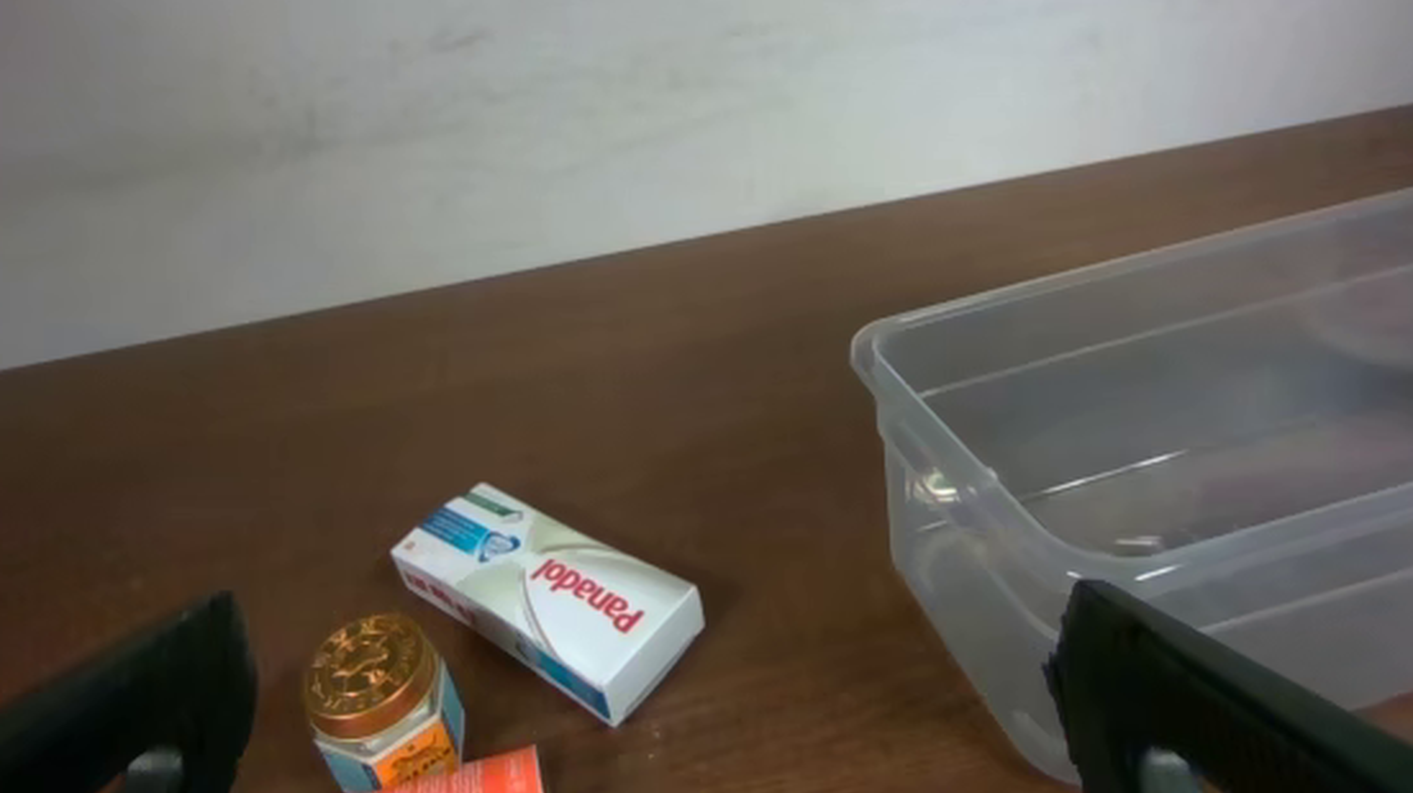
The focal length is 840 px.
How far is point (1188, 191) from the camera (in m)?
0.584
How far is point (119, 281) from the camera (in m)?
0.586
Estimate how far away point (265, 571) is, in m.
0.374
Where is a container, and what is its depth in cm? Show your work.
Location: (383, 701)
Edges: (313, 725), (449, 680)
Size in pixels = √((449 - 313)² + (725 - 680)²) = 143 px
Physical size ≈ 4.0 cm
Distance from the camera = focal length · physical size / size in pixels = 840 · 4.0 / 143 = 23.5 cm
